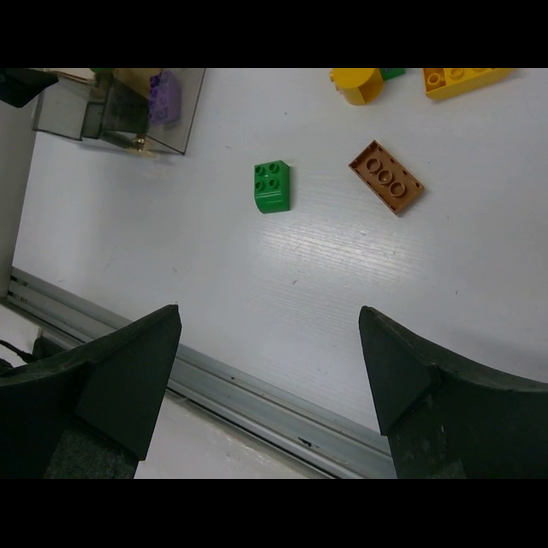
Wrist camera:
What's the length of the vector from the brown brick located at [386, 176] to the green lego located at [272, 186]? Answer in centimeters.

10.7cm

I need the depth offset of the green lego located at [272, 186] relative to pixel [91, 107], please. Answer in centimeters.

-18.5cm

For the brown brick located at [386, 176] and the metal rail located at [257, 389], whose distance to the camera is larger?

The metal rail

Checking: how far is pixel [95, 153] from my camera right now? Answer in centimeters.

50.4cm

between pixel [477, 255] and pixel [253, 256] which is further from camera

Pixel [253, 256]

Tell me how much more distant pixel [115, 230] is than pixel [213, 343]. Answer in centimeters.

9.0cm

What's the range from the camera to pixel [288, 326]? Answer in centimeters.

33.9cm

